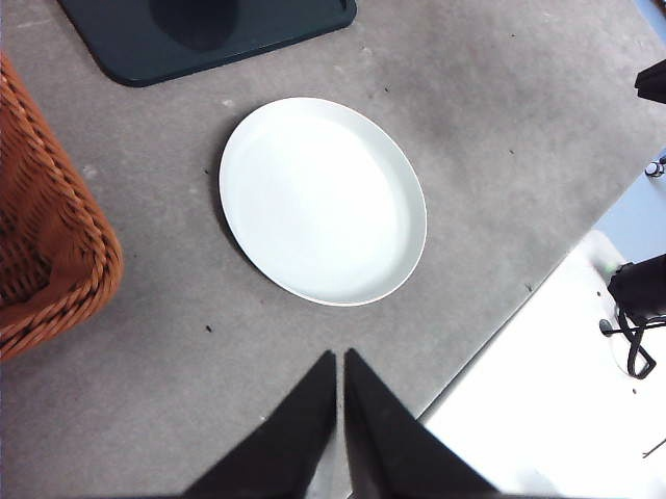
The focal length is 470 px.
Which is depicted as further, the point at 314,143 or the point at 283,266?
the point at 314,143

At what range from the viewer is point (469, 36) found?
1.909 ft

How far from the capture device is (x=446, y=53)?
0.551 m

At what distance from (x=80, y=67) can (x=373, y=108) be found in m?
0.255

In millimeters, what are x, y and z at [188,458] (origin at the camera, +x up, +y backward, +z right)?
(-133, -302, -97)

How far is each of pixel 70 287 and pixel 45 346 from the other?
0.058 m

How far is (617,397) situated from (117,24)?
57.7 cm

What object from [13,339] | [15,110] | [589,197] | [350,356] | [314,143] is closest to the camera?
[350,356]

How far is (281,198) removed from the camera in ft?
1.275

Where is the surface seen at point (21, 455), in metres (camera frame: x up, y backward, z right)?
(-0.116, -0.266, -0.180)

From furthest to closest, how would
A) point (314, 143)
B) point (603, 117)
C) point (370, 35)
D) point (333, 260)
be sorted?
1. point (603, 117)
2. point (370, 35)
3. point (314, 143)
4. point (333, 260)

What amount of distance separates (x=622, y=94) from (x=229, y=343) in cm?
68.2

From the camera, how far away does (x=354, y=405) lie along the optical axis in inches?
3.83

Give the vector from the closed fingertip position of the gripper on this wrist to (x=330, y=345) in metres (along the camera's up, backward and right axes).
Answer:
(-0.045, -0.246, -0.009)

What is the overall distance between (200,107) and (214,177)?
0.206 ft

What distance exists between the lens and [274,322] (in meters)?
0.355

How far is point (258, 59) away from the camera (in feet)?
1.411

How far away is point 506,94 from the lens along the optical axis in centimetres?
57.6

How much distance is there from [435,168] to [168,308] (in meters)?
0.293

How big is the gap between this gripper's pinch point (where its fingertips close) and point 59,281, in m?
0.229

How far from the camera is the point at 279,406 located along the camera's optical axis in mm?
92

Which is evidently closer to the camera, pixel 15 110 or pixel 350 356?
pixel 350 356

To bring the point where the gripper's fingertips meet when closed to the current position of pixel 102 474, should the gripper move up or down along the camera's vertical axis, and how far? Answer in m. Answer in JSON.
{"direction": "down", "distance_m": 0.103}

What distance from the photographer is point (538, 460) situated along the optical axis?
419 millimetres

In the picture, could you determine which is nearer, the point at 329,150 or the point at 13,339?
the point at 13,339

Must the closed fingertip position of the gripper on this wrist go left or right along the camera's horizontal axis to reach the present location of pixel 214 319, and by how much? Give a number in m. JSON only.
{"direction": "left", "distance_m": 0.091}

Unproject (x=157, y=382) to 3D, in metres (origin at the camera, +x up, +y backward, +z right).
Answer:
(-0.086, -0.308, -0.119)
